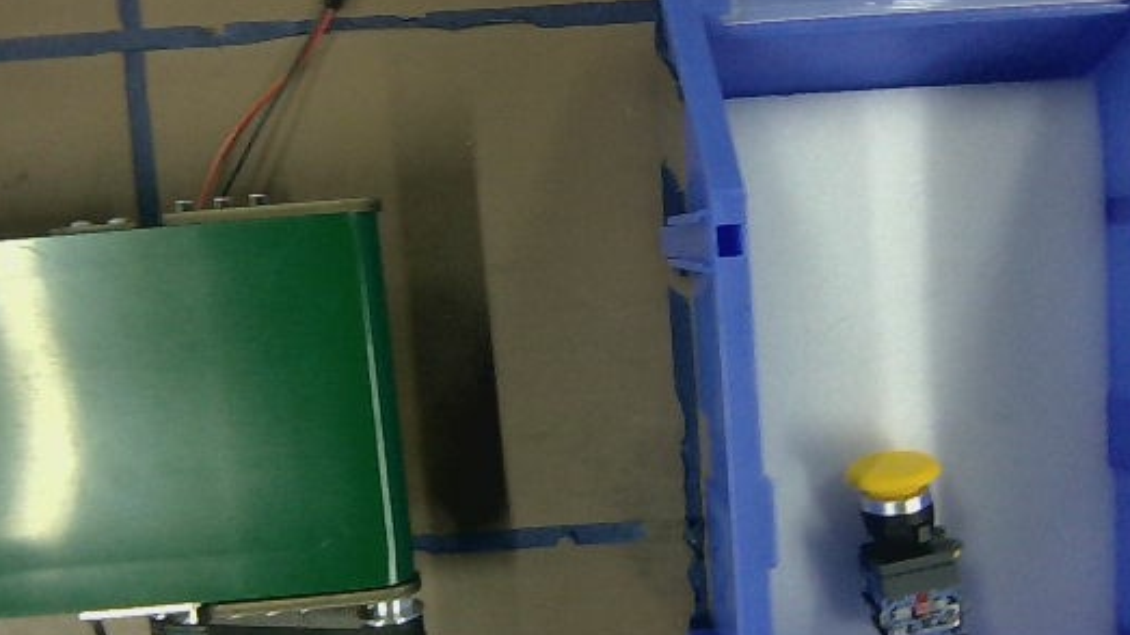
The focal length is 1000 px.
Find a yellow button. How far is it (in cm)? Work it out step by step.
Location: (889, 474)
Opposite edges: (848, 476), (938, 476)
Apparent size = 938 − 848 = 90 px
Actual size ≈ 3.5 cm
Distance from the camera = focal length × actual size / apparent size = 1000 × 3.5 / 90 = 38.9 cm
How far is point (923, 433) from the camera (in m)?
0.437
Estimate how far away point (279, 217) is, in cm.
38.8
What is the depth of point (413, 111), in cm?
45.4
